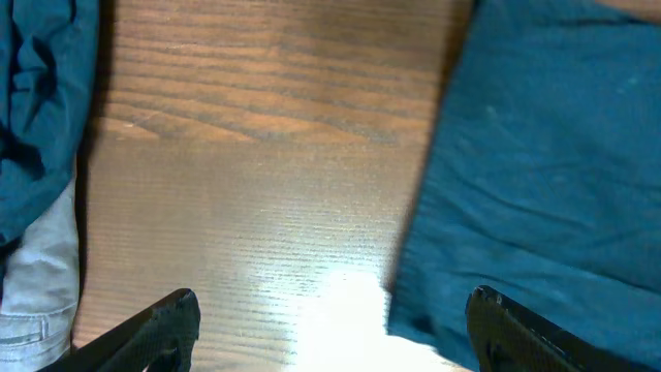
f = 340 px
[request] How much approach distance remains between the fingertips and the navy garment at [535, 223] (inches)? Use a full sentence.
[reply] The axial distance from the jaws to the navy garment at [535, 223] is 5.8 inches.
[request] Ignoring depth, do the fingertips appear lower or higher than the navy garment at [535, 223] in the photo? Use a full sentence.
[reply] In the photo, the fingertips appear lower than the navy garment at [535, 223].
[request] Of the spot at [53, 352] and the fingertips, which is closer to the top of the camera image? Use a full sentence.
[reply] The fingertips are nearer the top of the camera image than the spot at [53, 352].
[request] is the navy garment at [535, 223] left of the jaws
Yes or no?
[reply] No.
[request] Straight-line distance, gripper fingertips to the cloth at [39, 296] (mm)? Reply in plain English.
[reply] Straight-line range from the fingertips to the cloth at [39, 296]: 261 millimeters.
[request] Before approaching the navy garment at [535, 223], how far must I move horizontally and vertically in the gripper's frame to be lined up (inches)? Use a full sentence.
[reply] To center the navy garment at [535, 223] on the tool axis, the gripper moves 6.1 inches to the right and 2.6 inches down.
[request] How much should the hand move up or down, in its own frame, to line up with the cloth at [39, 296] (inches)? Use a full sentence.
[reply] In the gripper's frame, the vertical correction needed to align with the cloth at [39, 296] is 4.1 inches down.
